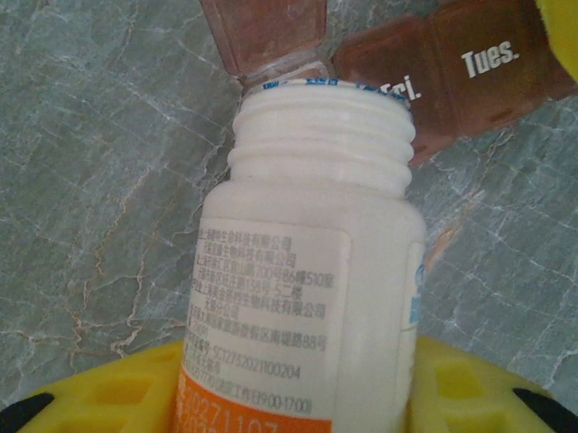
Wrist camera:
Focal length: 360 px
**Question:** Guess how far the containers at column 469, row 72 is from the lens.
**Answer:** ~10.1 cm

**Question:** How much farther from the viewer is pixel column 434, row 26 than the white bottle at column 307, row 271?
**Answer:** ~4.3 cm

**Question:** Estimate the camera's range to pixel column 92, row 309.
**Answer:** ~12.8 cm

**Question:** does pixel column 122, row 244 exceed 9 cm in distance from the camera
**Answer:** yes

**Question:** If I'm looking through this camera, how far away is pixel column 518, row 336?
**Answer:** ~15.1 cm

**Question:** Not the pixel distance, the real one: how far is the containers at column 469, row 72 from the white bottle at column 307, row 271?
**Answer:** ~8.5 cm

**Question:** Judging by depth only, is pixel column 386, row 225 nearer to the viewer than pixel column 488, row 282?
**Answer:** yes

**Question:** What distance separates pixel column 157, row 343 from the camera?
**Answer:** ~13.3 cm

